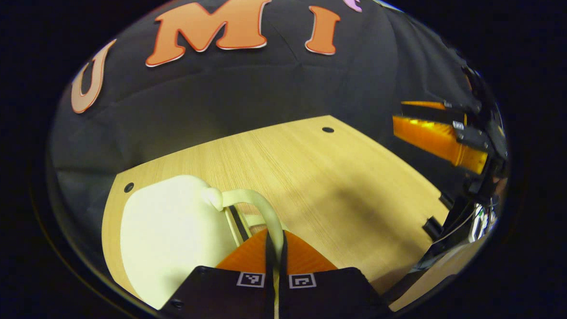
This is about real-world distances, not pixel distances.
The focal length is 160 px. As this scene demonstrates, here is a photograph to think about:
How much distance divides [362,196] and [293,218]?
0.714ft

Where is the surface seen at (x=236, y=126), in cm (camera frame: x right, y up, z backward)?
(-18.8, 15.3, -58.9)

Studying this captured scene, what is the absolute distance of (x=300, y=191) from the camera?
1.389ft

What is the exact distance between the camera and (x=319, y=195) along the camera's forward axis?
1.350 feet

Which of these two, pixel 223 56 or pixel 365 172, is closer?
pixel 223 56

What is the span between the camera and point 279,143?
1.909ft

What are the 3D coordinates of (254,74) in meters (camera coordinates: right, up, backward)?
(-0.099, 0.342, -0.462)

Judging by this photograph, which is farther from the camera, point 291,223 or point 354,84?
point 354,84

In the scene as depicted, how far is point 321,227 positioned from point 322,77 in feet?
2.114

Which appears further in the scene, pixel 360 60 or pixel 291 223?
pixel 360 60

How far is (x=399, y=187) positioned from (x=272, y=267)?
1.763 ft

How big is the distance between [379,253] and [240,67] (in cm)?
73.4

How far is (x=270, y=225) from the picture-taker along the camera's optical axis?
0.421ft

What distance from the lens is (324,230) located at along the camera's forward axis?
0.320 m

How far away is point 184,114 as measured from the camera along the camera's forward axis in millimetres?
443

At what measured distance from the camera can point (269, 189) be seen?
1.406 feet

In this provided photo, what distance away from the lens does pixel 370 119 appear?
2.797ft

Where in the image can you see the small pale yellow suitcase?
(172, 230)
